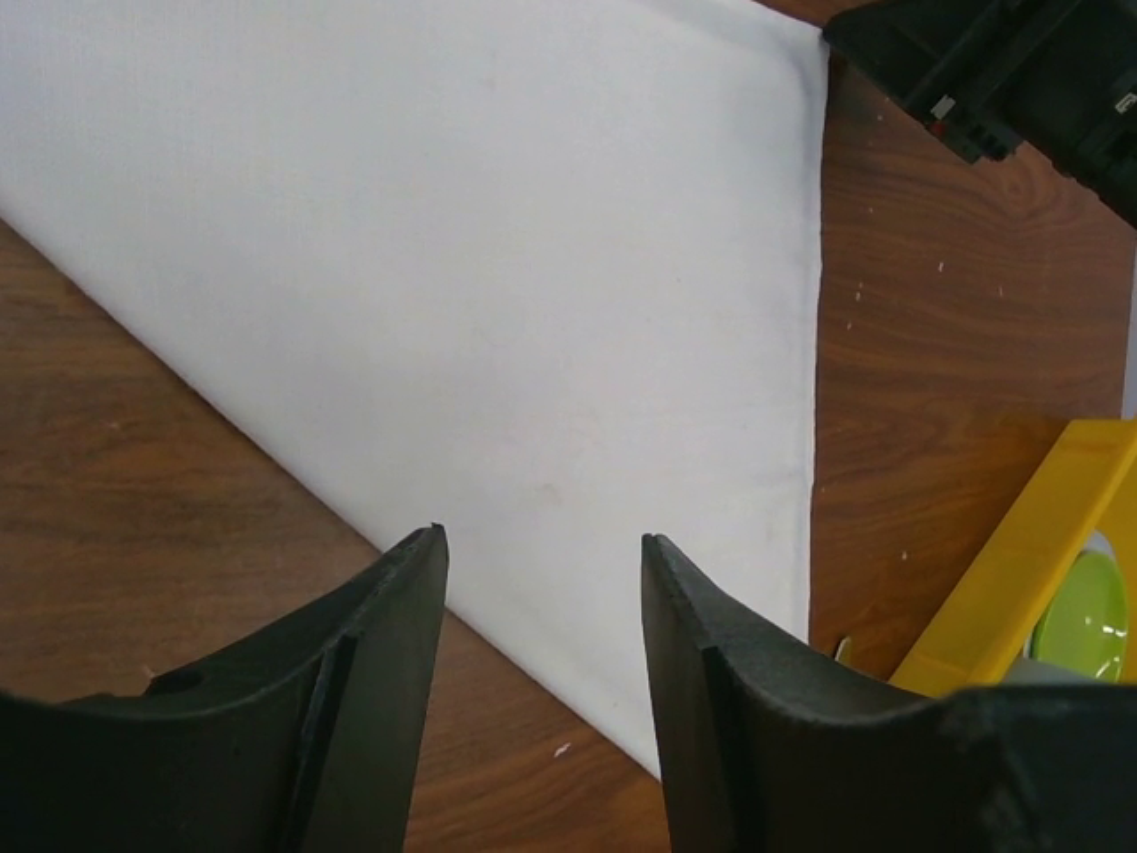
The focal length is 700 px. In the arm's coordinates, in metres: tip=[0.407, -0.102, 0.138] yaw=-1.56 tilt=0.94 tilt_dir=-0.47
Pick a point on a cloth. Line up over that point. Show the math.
Cloth: pixel (484, 256)
Spot straight below the gripper: (367, 484)
Offset right in the picture ≈ 0.045 m
Offset up in the picture ≈ 0.088 m
Picture right, in the arm's axes = (cos(yaw), sin(yaw)) = (cos(-1.56), sin(-1.56)) = (0.011, -1.000)
Picture up, in the arm's axes = (-sin(yaw), cos(yaw)) = (1.000, 0.011)
Move = offset right × picture right + offset up × picture up = 0.045 × (0.011, -1.000) + 0.088 × (1.000, 0.011) = (0.088, -0.044) m
Target = tip + move = (0.407, -0.102) + (0.088, -0.044) = (0.495, -0.146) m
Distance to move = √(0.088² + (-0.044)²) = 0.098 m
Lined up already (within 0.02 m)? 0.098 ≥ 0.02, so no
